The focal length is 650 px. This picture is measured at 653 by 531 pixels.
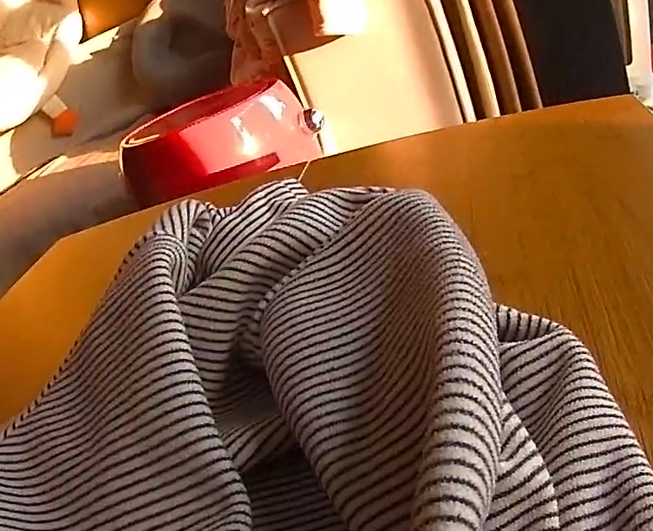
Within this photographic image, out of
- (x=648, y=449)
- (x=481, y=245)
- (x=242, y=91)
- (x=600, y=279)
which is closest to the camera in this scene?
(x=648, y=449)

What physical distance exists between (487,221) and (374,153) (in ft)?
0.570

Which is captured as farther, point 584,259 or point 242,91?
point 242,91

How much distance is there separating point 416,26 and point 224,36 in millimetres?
683

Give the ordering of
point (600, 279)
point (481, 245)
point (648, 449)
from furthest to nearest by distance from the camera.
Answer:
point (481, 245), point (600, 279), point (648, 449)

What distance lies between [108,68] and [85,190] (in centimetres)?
58.3

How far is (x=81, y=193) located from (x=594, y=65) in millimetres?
1127

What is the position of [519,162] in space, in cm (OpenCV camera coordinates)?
(12.2, -6.8, 39.4)

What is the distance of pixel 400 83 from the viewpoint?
93.6cm

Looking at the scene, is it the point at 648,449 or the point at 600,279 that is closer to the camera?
the point at 648,449

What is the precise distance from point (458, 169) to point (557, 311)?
0.185m

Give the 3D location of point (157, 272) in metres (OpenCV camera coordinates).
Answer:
(-0.051, 0.001, 0.191)

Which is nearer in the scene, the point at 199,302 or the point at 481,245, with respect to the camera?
the point at 199,302

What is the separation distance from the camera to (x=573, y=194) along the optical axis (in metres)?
0.337

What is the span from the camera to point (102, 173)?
1191 mm

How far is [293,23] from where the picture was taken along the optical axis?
0.922 meters

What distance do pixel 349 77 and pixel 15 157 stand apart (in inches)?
48.36

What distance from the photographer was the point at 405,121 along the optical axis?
3.153 feet

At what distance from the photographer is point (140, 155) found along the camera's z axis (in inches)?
29.92

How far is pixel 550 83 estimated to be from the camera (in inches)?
51.41

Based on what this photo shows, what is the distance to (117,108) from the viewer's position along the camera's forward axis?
63.63 inches

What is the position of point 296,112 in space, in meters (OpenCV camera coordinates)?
(-0.035, -0.193, 0.796)

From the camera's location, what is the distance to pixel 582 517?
127 millimetres
